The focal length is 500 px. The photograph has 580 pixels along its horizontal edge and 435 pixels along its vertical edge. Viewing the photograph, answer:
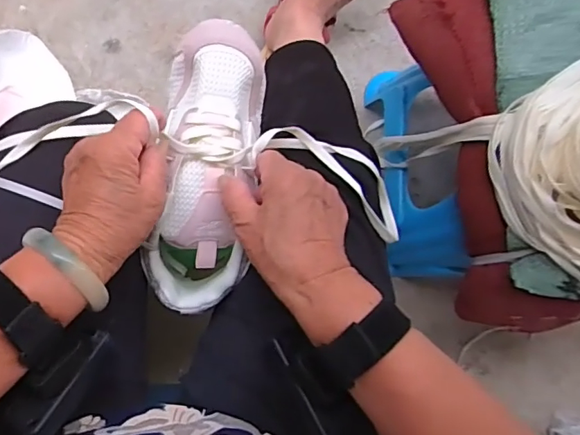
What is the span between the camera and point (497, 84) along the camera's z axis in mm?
495

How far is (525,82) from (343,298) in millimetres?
305

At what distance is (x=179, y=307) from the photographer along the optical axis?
39.7 cm

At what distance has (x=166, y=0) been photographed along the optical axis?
743 mm

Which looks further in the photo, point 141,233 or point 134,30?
point 134,30

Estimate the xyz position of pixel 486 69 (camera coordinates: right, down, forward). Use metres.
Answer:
(0.182, -0.142, 0.498)

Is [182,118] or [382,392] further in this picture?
[182,118]

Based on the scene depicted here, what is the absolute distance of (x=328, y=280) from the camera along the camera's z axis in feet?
1.045

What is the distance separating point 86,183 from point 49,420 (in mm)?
139

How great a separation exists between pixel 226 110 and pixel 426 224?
0.347m

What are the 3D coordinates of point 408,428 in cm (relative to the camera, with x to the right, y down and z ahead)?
(6.1, 11.2, 29.5)

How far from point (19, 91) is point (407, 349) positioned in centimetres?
49.3

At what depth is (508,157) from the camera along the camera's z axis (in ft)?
1.560

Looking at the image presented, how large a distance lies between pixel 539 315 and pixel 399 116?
0.292 m

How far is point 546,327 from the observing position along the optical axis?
540 millimetres

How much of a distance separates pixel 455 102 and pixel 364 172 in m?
0.164

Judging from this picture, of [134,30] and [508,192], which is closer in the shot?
[508,192]

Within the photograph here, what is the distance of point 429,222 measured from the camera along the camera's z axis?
25.11 inches

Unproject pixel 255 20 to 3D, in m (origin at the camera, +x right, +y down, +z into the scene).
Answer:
(-0.055, -0.307, 0.755)

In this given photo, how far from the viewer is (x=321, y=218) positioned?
34.0 cm

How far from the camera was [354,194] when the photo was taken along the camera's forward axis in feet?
1.359

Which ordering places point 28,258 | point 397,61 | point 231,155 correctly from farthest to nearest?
point 397,61 > point 231,155 > point 28,258

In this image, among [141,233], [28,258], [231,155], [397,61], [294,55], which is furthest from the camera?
[397,61]
